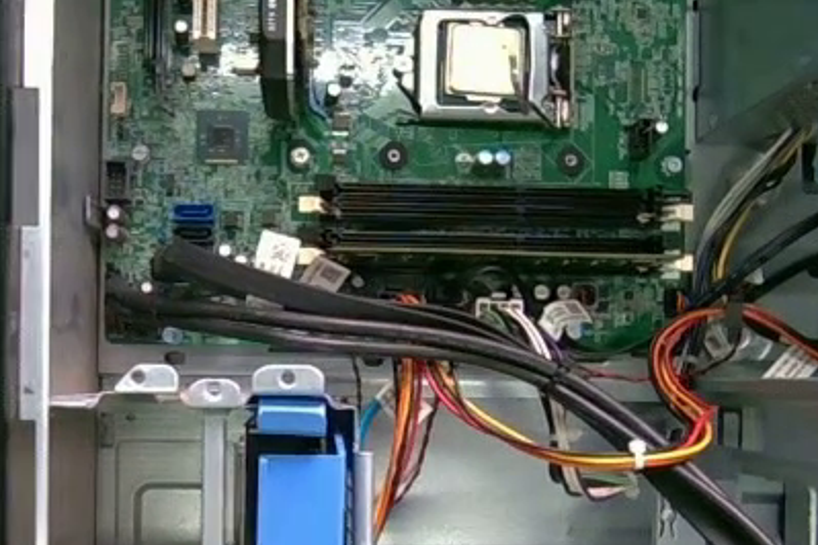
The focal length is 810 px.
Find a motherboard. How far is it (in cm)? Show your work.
Location: (386, 91)
Edge pixels: (105, 116), (683, 116)
Span in pixels = 683 − 105 = 578 px
Real span ≈ 24.3 cm
Distance from the camera = focal length × real span ÷ span in pixels = 810 × 24.3 ÷ 578 = 34.1 cm
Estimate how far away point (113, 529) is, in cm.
34.7
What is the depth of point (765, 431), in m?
0.284
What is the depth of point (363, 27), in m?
0.336
